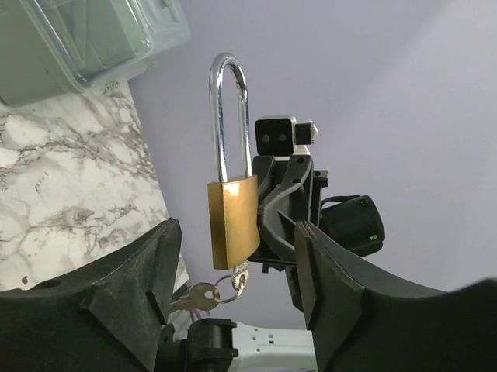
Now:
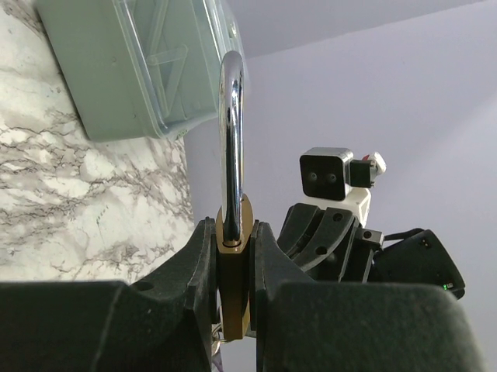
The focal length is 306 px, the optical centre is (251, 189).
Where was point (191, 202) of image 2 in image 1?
[151, 161]
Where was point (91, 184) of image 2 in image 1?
[20, 151]
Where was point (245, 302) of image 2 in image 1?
moved
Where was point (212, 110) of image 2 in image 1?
[131, 55]
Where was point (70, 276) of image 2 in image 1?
[13, 245]
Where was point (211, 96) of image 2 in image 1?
[125, 38]
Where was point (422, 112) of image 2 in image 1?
[371, 33]
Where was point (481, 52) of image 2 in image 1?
out of view
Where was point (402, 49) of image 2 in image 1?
out of view
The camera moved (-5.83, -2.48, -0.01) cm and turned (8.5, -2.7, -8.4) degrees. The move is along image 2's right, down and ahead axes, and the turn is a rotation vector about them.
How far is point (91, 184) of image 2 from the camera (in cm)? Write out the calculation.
Same point in image 1: (20, 151)
Lens distortion: small
Corrected for the turn = (20, 151) rotated by (-8.5, 2.7, 8.4) degrees = (49, 166)
Disparity in x = 49 - 91 = -42 px
Pixels from centre = 49 - 251 = -202 px
Depth = (focal length × move right - pixels from centre × move ahead) / disparity = (306 × (-5.83) - (-202) × (-0.01)) / (-42) = (-1783.98 - 2.02) / (-42) = -1786 / (-42) = 42.5 cm
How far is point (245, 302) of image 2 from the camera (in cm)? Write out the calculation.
Same point in image 1: it moved, so can't triangulate
Depth ≈ 12.1 cm
